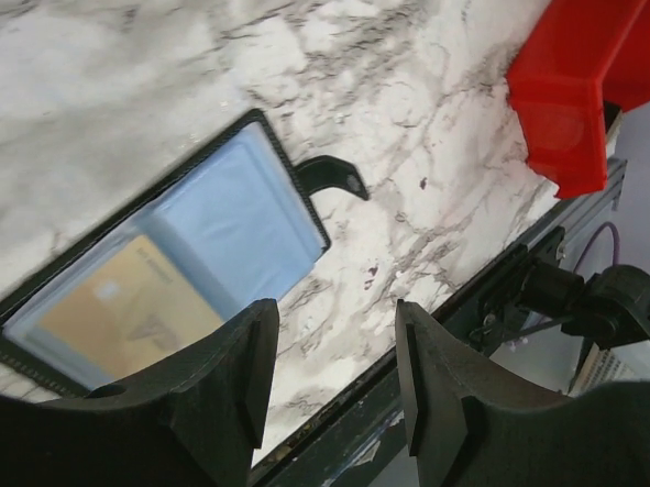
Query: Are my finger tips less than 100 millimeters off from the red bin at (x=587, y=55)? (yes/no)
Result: no
